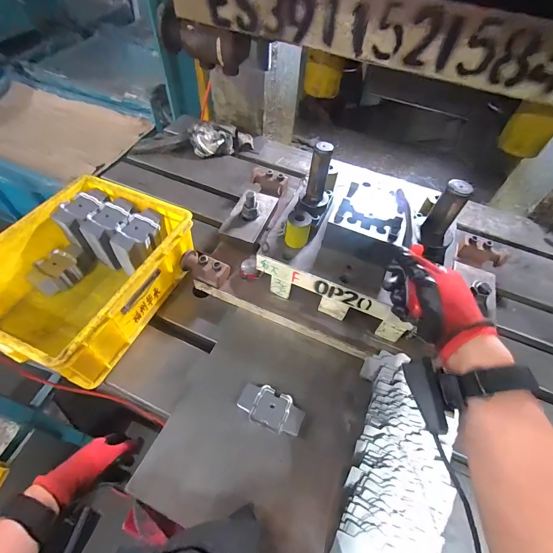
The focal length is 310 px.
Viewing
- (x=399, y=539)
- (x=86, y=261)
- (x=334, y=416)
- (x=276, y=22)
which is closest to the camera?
(x=276, y=22)

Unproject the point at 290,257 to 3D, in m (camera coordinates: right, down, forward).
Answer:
(0.025, -0.033, 0.542)

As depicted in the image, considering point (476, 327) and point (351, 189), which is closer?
point (476, 327)

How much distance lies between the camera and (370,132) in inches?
76.06

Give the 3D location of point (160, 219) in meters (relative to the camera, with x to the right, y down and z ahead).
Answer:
(-0.229, -0.114, 0.606)

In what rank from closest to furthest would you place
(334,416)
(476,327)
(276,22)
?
(276,22) < (476,327) < (334,416)

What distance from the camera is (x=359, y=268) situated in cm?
53.6

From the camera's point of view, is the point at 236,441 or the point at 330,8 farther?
the point at 236,441

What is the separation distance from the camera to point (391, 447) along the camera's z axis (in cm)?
46.6

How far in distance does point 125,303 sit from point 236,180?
0.67 metres

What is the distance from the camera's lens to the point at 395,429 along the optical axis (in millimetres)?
477

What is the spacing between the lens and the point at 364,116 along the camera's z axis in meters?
1.90

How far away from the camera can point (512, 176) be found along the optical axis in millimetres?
1257

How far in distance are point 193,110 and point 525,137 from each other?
1.81m

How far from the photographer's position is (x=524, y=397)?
0.927 ft

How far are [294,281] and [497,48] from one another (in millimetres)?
389

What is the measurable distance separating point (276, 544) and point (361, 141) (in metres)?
2.07

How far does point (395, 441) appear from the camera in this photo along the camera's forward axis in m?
0.47

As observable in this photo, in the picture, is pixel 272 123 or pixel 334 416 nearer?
pixel 334 416

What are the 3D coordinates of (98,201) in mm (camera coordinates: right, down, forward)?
(-365, -154, 627)

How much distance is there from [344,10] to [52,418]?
4.150ft

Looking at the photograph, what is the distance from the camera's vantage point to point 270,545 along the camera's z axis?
416 mm

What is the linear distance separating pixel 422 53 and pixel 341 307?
1.243 feet
